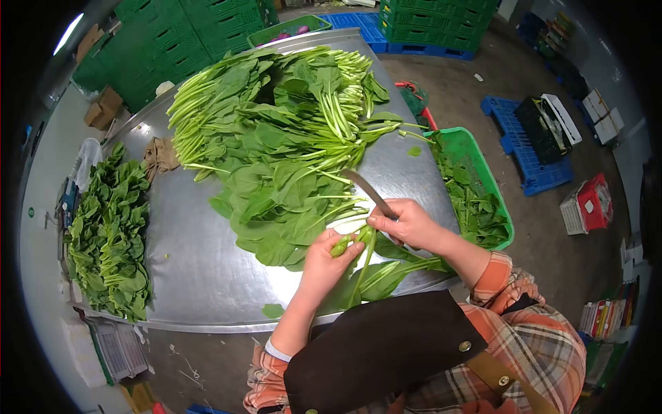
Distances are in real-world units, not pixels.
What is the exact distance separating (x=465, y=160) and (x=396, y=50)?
5.361 feet

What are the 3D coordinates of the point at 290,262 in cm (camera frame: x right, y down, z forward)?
(-11.0, 12.7, 49.8)

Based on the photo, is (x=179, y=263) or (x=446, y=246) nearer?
(x=446, y=246)

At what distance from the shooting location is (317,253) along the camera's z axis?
0.305 metres

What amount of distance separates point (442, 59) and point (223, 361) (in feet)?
11.669

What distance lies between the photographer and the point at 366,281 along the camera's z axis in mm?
471

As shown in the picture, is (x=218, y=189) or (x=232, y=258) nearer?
(x=232, y=258)

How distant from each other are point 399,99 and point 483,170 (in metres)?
0.553

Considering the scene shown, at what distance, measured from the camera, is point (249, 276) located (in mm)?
504

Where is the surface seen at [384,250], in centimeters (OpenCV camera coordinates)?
(11.6, 9.3, 48.7)

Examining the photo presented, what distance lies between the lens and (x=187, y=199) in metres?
0.581

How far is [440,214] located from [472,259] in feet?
0.820

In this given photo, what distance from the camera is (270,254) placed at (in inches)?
18.70

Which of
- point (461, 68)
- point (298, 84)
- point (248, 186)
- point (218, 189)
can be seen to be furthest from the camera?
point (461, 68)

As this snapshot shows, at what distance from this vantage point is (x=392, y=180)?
0.545 m

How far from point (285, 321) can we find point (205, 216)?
1.469ft

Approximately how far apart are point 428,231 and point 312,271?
179 mm

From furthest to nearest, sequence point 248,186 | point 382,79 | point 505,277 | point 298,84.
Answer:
point 382,79
point 248,186
point 298,84
point 505,277

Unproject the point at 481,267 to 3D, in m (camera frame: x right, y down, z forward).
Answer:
(0.238, 0.092, 0.277)

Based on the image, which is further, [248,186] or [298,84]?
[248,186]

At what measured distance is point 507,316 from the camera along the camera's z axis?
18.2cm

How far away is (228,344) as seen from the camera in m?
1.131

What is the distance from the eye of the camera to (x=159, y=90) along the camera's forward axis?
1.216m
